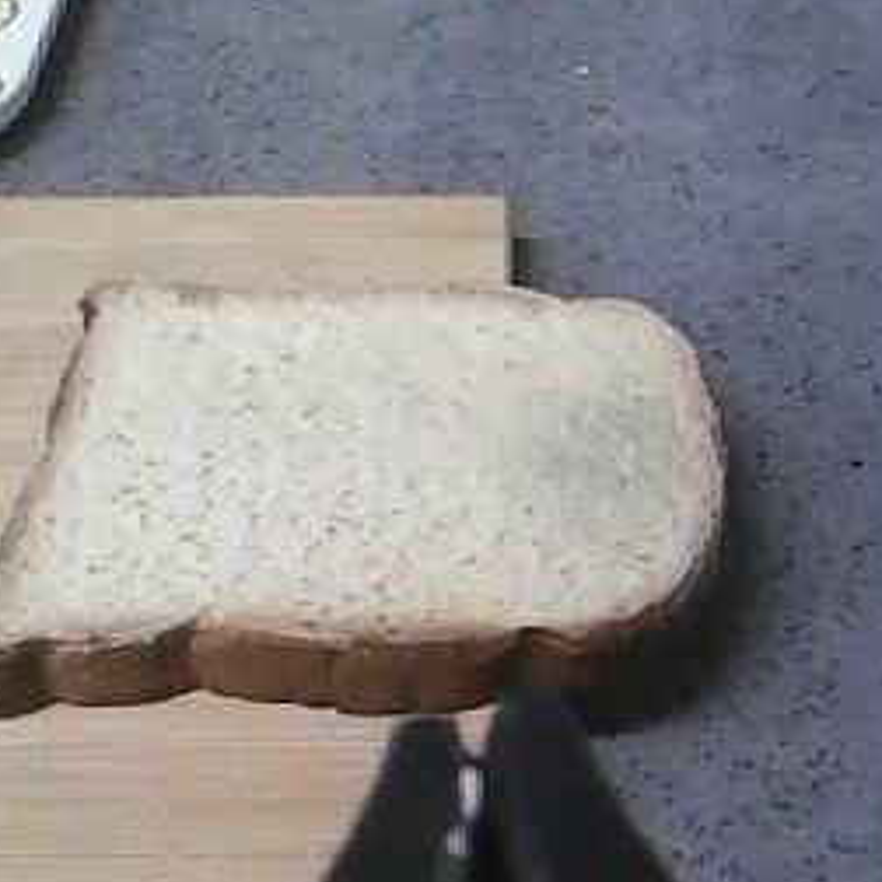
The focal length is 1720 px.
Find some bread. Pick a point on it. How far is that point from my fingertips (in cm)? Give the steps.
Where the fingertips would meet: pixel (509, 838), depth ≈ 11.7 cm
Bread: pixel (372, 502), depth ≈ 33.0 cm
Ahead = object depth − fingertip depth = 33.0 − 11.7 = 21.3 cm
Right of the fingertips ≈ -2.1 cm
Down from the fingertips ≈ -0.6 cm
Distance = √(ahead² + right² + down²) = √(21.3² + (-2.1)² + (-0.6)²) = 21.4 cm
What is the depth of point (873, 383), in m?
0.41
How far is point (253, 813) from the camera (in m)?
0.30
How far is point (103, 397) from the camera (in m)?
0.36
